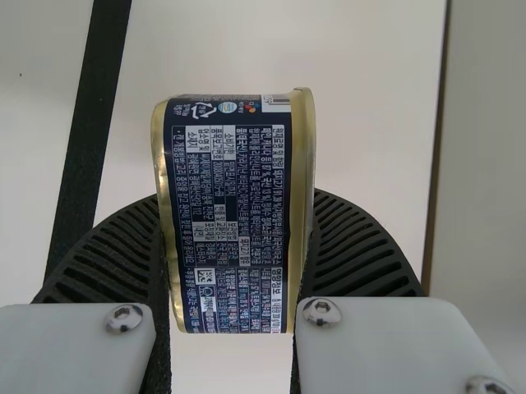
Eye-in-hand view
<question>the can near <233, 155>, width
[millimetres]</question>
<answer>46</answer>
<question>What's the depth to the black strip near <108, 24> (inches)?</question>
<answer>9.4</answer>
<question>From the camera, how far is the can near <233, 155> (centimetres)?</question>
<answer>9.2</answer>
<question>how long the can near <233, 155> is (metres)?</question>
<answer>0.079</answer>
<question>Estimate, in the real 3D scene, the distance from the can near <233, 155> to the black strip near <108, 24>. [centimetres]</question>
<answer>21.6</answer>
